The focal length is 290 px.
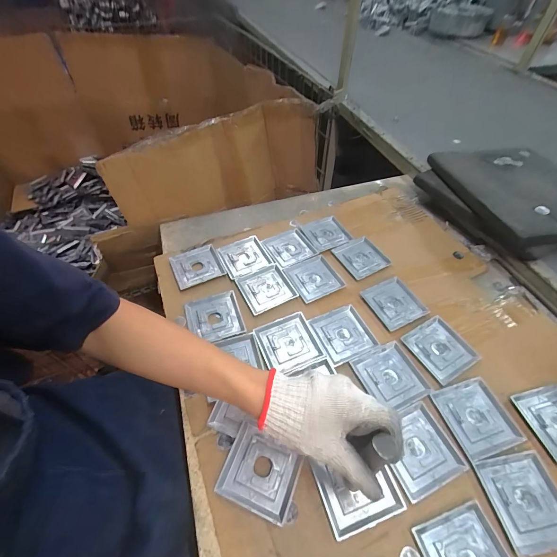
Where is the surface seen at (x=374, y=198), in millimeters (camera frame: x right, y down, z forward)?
(231, -194, 707)

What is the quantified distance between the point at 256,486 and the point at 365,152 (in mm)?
1111

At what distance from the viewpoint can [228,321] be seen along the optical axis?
0.506 m

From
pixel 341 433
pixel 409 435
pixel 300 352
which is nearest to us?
pixel 341 433

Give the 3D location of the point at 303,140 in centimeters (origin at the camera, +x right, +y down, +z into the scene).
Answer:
(6.4, -34.9, 73.9)

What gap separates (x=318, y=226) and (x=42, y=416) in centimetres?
56.1

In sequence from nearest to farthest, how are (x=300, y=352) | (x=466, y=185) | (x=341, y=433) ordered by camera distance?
1. (x=341, y=433)
2. (x=300, y=352)
3. (x=466, y=185)

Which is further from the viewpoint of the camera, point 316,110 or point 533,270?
point 316,110

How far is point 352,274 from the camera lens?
1.875 feet

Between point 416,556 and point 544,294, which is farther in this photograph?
point 544,294

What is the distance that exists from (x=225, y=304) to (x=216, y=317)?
31mm

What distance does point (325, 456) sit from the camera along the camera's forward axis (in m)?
0.296

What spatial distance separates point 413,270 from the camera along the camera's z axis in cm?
57.7

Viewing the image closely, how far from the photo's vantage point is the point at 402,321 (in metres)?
0.504

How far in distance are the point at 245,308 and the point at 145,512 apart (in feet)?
0.993

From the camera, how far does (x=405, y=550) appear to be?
0.324 m

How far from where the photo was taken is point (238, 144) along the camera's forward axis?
0.750 m

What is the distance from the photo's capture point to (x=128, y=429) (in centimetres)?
41.6

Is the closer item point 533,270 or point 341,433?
point 341,433

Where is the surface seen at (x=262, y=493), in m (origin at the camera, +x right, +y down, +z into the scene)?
(-0.019, 0.259, 0.352)

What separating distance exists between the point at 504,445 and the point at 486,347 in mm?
147

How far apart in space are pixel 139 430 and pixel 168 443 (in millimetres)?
47

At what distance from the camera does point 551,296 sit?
1.706ft
